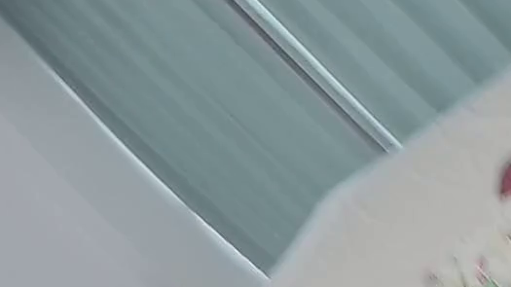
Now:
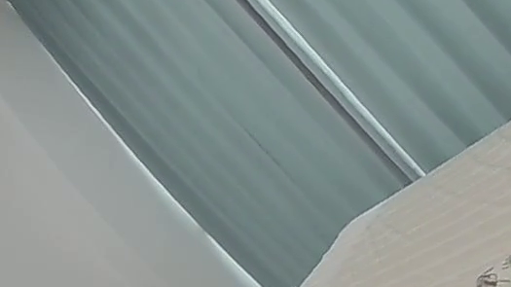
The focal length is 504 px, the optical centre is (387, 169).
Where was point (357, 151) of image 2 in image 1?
[333, 124]
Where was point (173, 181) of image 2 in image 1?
[155, 160]
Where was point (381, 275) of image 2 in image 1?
[348, 256]
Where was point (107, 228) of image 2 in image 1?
[92, 211]
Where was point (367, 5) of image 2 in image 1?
out of view
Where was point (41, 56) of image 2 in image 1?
[14, 44]
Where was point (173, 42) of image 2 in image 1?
[142, 22]
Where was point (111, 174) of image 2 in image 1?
[92, 157]
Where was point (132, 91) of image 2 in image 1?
[106, 73]
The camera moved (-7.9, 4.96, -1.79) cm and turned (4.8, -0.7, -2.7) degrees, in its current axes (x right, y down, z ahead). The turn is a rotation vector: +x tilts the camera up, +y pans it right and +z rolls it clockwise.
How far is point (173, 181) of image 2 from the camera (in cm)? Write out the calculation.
Match in image 1: (155, 160)
Lens distortion: too large to triangulate
Depth ≈ 298.5 cm
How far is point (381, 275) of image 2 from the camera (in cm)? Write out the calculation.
Match in image 1: (348, 256)
Lens distortion: small
Corrected for the turn = (348, 256) rotated by (-4.8, 0.7, 2.7) degrees = (348, 298)
Shift in x = 348 - 381 = -33 px
Pixels from centre = 348 - 387 = -39 px
Depth = (focal length · move right - pixels from centre · move ahead) / shift = (504 · (-7.9) - (-39) · (-1.79)) / (-33) = (-3981.6 - 69.81) / (-33) = -4051.41 / (-33) = 122.8 cm
